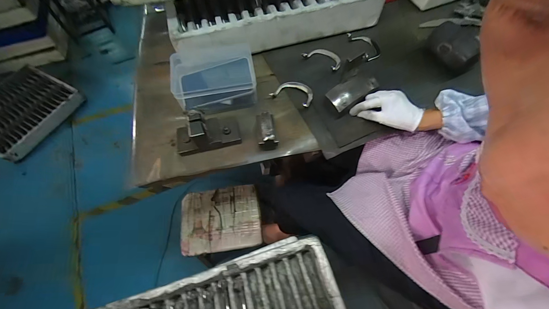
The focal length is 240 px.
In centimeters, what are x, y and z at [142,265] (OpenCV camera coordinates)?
(-70.4, 59.3, 126.6)

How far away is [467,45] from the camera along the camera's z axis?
0.53 metres

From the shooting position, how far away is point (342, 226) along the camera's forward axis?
1.913 feet

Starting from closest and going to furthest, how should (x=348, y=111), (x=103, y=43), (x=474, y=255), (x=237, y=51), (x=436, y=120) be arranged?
(x=474, y=255)
(x=436, y=120)
(x=348, y=111)
(x=237, y=51)
(x=103, y=43)

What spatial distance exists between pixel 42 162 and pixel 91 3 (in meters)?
1.22

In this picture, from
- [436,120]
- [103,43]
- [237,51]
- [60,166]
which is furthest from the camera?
[103,43]

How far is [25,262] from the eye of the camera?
1111 millimetres

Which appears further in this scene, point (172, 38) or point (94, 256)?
point (94, 256)

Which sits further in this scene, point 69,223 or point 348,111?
point 69,223

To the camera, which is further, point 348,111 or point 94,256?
point 94,256

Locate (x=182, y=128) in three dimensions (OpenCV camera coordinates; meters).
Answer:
(-0.199, -0.057, 0.515)

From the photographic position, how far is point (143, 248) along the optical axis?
125.7 cm

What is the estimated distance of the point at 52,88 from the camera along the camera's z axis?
1584 millimetres

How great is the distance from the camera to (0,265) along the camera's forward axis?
1.06 meters

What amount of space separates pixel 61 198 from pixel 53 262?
30.9 centimetres

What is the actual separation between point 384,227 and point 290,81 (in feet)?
1.28

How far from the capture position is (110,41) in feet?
6.84

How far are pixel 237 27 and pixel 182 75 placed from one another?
17.0 centimetres

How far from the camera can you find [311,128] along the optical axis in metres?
0.54

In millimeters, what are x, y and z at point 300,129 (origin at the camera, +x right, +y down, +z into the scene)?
(58, -57, 533)

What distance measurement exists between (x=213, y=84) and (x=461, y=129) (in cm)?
52.0

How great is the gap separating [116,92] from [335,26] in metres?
1.58

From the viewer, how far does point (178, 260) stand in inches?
44.80
